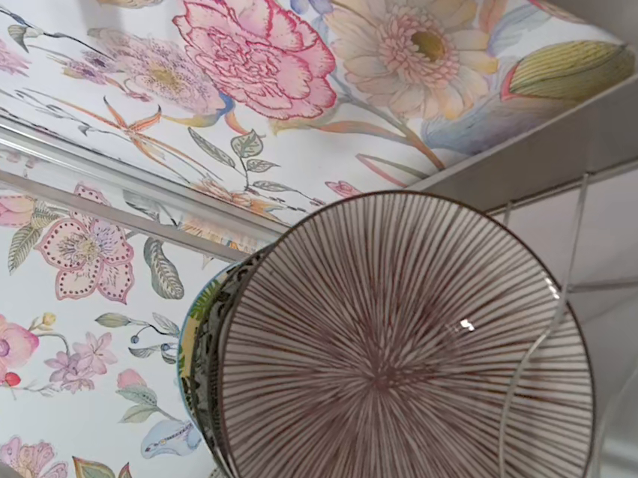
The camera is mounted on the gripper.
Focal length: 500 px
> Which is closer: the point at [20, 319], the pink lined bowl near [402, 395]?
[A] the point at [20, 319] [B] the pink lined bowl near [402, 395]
[B]
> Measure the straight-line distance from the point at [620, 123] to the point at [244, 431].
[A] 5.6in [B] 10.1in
[A]
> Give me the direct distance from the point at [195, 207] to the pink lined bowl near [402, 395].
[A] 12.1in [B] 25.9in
[B]
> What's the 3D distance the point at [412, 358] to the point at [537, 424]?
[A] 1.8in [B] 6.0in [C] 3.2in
[A]
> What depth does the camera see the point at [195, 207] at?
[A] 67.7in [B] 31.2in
[B]
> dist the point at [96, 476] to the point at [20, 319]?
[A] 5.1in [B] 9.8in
[B]
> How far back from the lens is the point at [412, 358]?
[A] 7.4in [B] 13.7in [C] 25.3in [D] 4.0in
[A]
